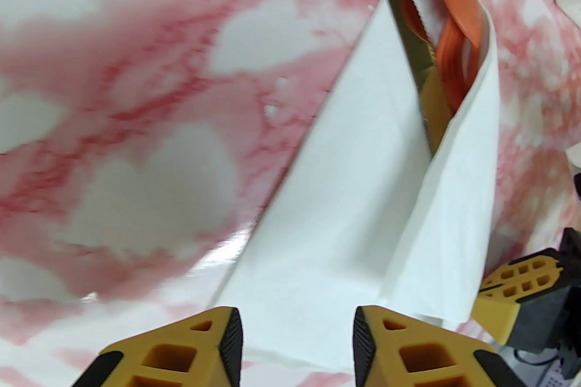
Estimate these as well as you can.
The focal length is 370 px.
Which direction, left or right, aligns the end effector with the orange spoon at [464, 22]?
right
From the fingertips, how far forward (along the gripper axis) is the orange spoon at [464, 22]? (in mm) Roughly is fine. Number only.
79
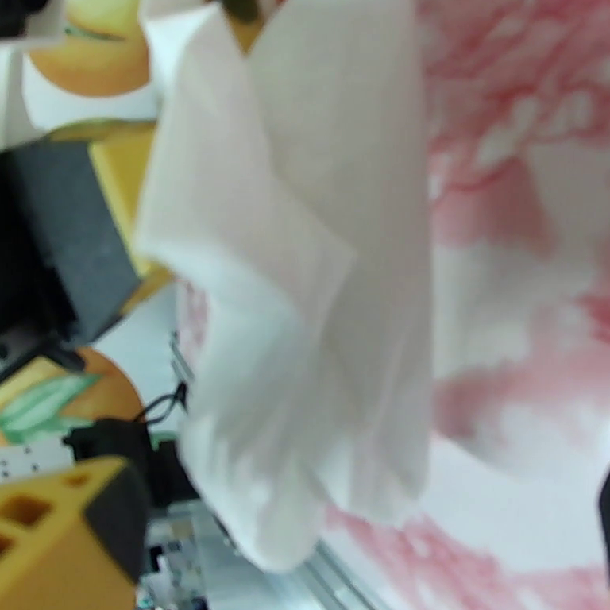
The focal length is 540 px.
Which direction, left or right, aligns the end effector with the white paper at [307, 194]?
left
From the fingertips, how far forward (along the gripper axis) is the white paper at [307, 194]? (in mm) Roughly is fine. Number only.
55
